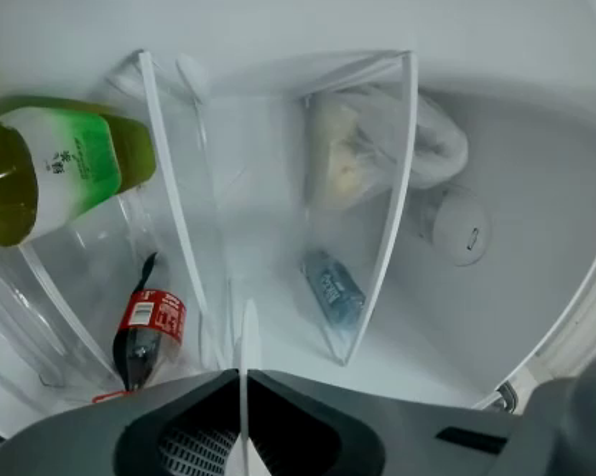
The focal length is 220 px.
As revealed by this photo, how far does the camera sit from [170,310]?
0.28 metres

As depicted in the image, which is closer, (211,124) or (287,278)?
(211,124)

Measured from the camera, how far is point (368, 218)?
54.2 centimetres

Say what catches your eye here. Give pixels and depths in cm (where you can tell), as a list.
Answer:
- plate (247,357)
- small cola bottle (141,336): 22.4 cm

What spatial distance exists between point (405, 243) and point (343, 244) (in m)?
0.15

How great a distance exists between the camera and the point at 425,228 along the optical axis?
0.42m

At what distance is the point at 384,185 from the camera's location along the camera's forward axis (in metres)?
0.39

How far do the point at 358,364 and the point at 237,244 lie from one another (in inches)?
13.88

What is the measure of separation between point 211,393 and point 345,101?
0.39 m

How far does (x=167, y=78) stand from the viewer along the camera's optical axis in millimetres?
177

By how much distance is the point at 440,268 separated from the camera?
39.3cm

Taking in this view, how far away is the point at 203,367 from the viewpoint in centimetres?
29.1

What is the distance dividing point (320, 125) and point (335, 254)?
1.030 feet

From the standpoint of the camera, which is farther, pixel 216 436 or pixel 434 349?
pixel 434 349

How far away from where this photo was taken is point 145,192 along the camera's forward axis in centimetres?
37.3

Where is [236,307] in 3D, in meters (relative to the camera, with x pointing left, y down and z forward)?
(0.126, 0.147, 0.427)

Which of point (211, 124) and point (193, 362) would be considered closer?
point (193, 362)

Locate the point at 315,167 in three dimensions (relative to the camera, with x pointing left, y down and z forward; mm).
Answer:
(-35, -134, 416)
